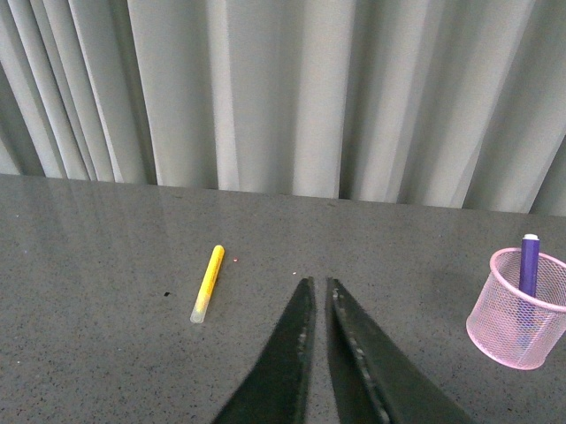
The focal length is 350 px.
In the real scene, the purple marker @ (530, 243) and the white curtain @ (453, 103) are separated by 32 cm, point to point.
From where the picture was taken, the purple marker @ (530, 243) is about 36 cm away.
